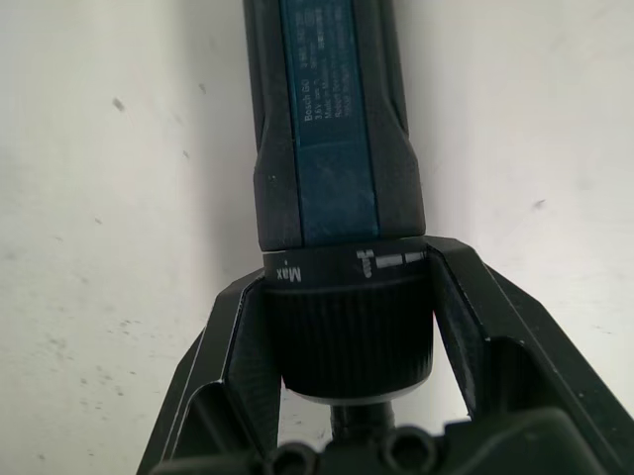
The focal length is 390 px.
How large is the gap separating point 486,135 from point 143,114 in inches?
4.34

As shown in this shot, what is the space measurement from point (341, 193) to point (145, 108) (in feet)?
0.291

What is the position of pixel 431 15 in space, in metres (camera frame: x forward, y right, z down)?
(0.110, 0.032, -0.063)

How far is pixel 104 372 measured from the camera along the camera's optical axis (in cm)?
15.2

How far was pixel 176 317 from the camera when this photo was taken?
0.141m

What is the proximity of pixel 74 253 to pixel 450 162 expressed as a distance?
0.451 ft

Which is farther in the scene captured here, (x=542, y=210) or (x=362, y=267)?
(x=542, y=210)

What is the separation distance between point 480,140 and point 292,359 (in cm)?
8.2

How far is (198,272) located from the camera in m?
0.136

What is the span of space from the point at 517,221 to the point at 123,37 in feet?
0.456

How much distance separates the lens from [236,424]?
0.066 meters

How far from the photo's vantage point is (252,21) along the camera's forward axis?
8.7cm

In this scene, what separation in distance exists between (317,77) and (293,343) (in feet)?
0.183

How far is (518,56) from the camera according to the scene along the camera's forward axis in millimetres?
107

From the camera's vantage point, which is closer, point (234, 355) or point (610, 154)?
point (234, 355)

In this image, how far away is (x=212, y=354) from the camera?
6.7 centimetres

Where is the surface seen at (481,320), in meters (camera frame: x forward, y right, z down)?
(0.063, 0.027, 0.014)

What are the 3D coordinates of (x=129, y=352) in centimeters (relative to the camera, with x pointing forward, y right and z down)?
(14.8, -7.3, 4.6)

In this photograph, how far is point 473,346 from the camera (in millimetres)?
65

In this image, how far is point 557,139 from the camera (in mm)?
109
